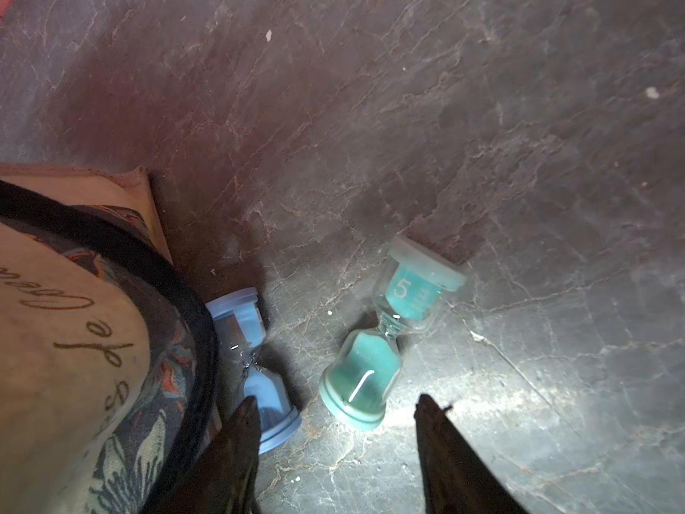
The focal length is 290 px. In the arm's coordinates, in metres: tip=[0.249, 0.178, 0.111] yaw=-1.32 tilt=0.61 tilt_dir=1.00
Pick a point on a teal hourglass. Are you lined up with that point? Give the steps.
Teal hourglass: at (385, 339)
Going straight down, the gripper lands at: (401, 334)
Offset right in the picture ≈ -0.006 m
Offset up in the picture ≈ 0.000 m
Picture right, in the arm's axes = (cos(yaw), sin(yaw)) = (cos(-1.32), sin(-1.32)) = (0.248, -0.969)
Picture up, in the arm's axes = (-sin(yaw), cos(yaw)) = (0.969, 0.248)
Move = offset right × picture right + offset up × picture up = -0.006 × (0.248, -0.969) + 0.000 × (0.969, 0.248) = (-0.001, 0.006) m
New position = tip + move = (0.249, 0.178) + (-0.001, 0.006) = (0.248, 0.184) m
Distance to move = √((-0.001)² + 0.006²) = 0.006 m
Lined up (within 0.02 m)? 0.006 < 0.02, so yes
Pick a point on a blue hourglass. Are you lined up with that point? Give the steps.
Blue hourglass: at (268, 396)
Going straight down, the gripper lands at: (401, 334)
Offset right in the picture ≈ -0.088 m
Offset up in the picture ≈ -0.048 m
Picture right, in the arm's axes = (cos(yaw), sin(yaw)) = (cos(-1.32), sin(-1.32)) = (0.248, -0.969)
Picture up, in the arm's axes = (-sin(yaw), cos(yaw)) = (0.969, 0.248)
Move = offset right × picture right + offset up × picture up = -0.088 × (0.248, -0.969) + (-0.048) × (0.969, 0.248) = (-0.068, 0.073) m
New position = tip + move = (0.249, 0.178) + (-0.068, 0.073) = (0.181, 0.251) m
Distance to move = √((-0.068)² + 0.073²) = 0.100 m
Lined up (within 0.02 m)? 0.100 ≥ 0.02, so no
